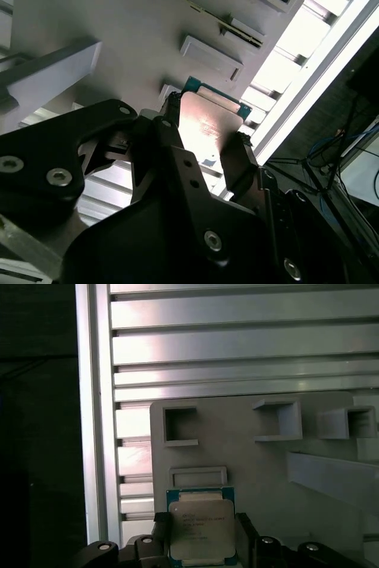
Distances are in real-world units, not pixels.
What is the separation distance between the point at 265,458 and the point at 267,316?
6.14 inches

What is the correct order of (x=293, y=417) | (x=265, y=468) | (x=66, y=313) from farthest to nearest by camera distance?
(x=66, y=313)
(x=265, y=468)
(x=293, y=417)

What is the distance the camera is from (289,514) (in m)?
0.250

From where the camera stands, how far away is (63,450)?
3.549 ft

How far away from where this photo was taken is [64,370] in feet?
3.612

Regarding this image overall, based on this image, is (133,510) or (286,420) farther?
(133,510)

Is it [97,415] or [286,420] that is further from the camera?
[97,415]

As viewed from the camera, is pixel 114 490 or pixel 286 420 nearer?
pixel 286 420

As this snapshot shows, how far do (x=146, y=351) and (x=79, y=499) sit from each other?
3.336ft

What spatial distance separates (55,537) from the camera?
41.87 inches

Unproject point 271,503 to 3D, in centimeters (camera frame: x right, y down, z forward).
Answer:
(8.6, 8.2, 25.0)

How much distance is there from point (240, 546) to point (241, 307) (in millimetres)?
240

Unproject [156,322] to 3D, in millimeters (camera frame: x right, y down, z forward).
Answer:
(-36, -114, 262)

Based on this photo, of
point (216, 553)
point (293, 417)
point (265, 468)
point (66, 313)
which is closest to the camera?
point (216, 553)

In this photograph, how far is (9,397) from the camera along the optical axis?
1.092 m

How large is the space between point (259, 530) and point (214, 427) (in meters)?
0.118

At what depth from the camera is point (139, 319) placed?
26.2 centimetres

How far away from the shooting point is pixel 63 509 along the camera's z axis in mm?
1068

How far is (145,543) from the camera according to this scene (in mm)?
108

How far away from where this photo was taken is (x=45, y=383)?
3.600ft

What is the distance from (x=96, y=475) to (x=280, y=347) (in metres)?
0.244

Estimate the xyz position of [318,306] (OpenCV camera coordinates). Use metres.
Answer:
(0.143, -0.133, 0.265)

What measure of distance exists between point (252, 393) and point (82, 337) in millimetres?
196
